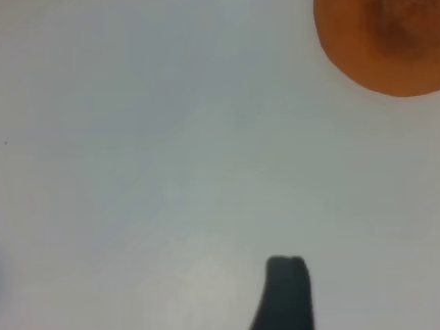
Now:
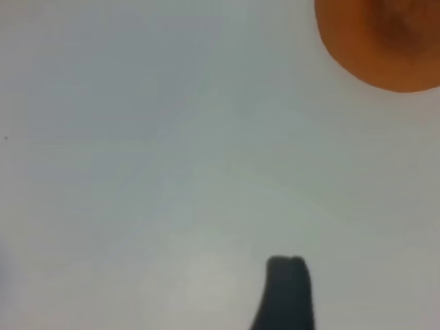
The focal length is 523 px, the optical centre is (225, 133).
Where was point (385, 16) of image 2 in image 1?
[384, 21]
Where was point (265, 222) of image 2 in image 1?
[265, 226]
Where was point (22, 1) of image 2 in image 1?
[23, 7]
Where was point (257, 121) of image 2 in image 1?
[257, 125]
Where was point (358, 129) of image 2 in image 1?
[358, 133]
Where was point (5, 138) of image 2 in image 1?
[6, 143]
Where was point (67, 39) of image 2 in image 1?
[68, 44]
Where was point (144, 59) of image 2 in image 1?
[144, 64]
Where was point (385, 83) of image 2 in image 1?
[384, 87]
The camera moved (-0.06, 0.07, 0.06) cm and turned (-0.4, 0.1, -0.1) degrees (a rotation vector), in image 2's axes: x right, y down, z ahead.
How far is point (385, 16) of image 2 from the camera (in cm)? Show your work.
In image 1: (384, 21)
Lens distortion: small
With the camera's turn undone = (384, 21) rotated by (0.4, -0.1, 0.1) degrees = (383, 18)
Disparity in x = 383 − 385 = -2 px, too small to triangulate
Depth ≈ 22.0 cm
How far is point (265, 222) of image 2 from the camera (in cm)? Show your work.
In image 1: (265, 226)
Lens distortion: small
With the camera's turn undone = (265, 226) rotated by (0.4, -0.1, 0.1) degrees = (264, 222)
Disparity in x = 264 − 265 = -1 px, too small to triangulate
Depth ≈ 27.9 cm
